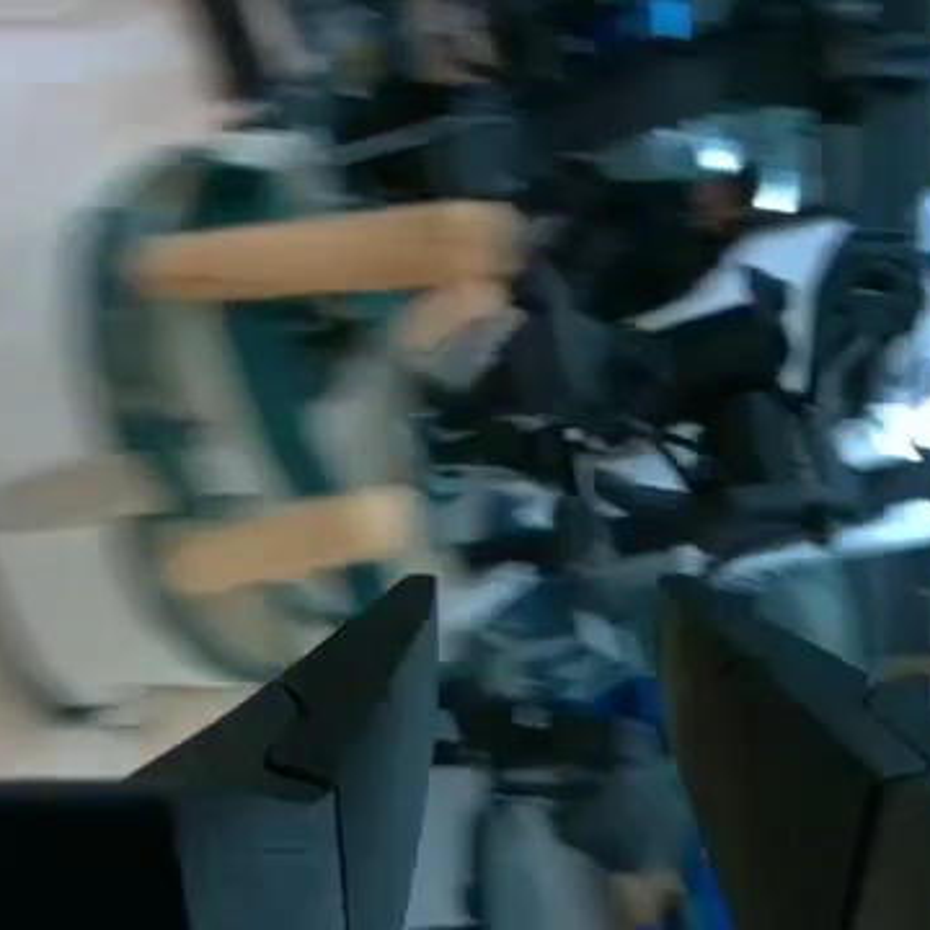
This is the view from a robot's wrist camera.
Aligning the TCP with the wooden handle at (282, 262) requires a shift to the left.
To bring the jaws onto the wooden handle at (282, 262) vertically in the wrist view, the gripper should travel 33 millimeters up.
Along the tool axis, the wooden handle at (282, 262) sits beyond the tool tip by 122 millimeters.
